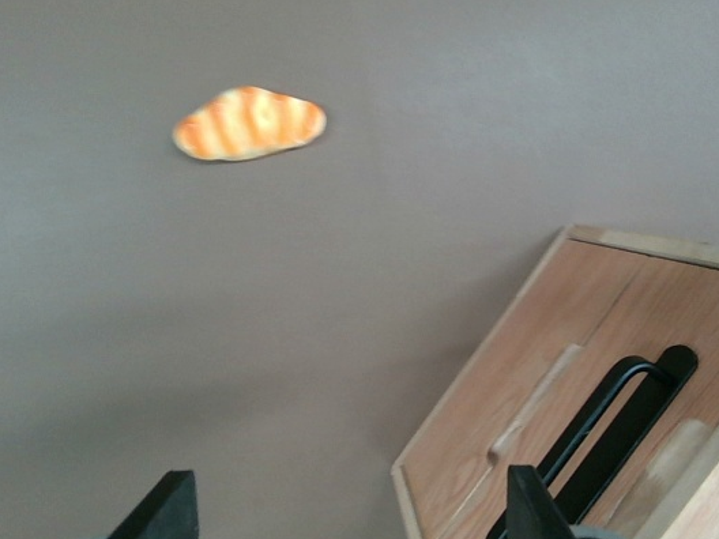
Does the point at 610,293 lie farther from the camera than the point at 496,203? Reply YES or NO. NO.
Does the point at 534,422 lie farther from the camera than the point at 7,79? Reply YES or NO. NO.
Estimate the camera's range to the point at 191,26. Measure in mm. 487
Quick sanity check: the point at 135,372 more than 400 mm out from the camera? Reply YES or NO. YES.
What distance is the point at 700,123 from the camera at? Measure in mm. 537
Could you work out the distance between the point at 700,123 and the point at 135,372? Measure in mm. 637
